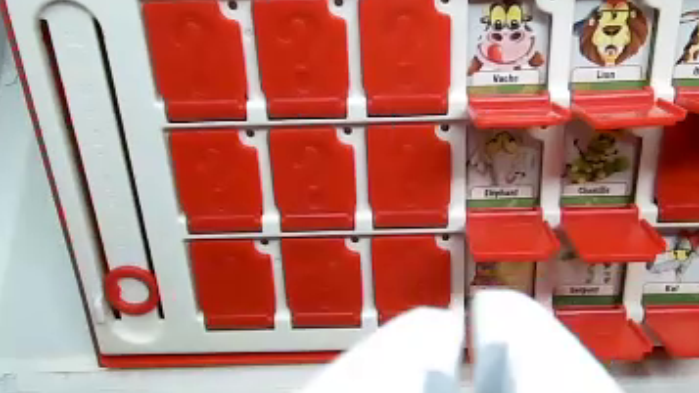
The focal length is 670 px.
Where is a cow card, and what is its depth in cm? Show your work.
Position in the image: (506, 24)
Edges: (470, 43), (547, 43)
Size in pixels = 547 - 470 = 77 px
Physical size: about 2.3 cm
Depth = focal length * physical size / size in pixels = 670 * 2.3 / 77 = 20.0 cm
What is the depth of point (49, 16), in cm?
20.0
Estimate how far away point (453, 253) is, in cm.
23.5
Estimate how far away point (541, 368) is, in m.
0.09
